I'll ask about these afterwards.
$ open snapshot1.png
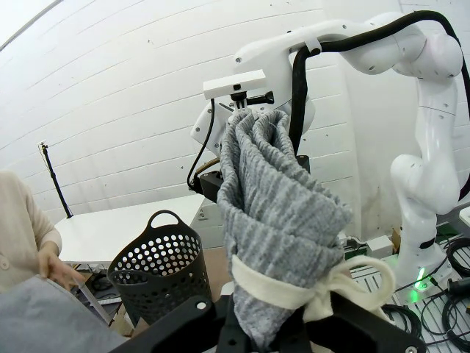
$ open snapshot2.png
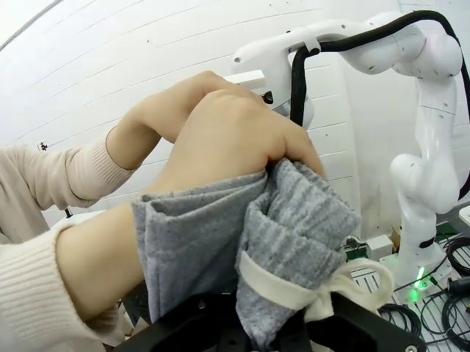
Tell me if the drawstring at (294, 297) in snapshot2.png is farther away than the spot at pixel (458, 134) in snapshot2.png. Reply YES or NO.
NO.
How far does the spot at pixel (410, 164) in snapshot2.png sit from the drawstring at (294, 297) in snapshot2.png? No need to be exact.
Close to 0.7 metres.
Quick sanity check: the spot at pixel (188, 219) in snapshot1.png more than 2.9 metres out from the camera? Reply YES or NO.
NO.
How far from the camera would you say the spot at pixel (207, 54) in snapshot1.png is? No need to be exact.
Looks like 1.6 metres.
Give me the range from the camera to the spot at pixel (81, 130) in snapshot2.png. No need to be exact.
Somewhere near 1.8 metres.
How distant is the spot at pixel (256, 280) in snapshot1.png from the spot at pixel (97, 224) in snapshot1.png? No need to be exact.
Straight line: 1.6 metres.
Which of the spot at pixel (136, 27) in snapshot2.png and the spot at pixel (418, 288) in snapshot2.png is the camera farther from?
The spot at pixel (136, 27) in snapshot2.png is deeper.
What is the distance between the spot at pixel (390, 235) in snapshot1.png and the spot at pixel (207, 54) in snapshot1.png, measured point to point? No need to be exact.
Approximately 1.8 metres.
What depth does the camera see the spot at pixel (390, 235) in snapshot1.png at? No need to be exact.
It's roughly 1.8 metres from the lens.
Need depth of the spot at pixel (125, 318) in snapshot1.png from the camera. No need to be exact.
It's 1.7 metres away.
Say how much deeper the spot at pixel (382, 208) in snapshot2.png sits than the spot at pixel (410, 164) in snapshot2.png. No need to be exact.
By about 1.1 metres.
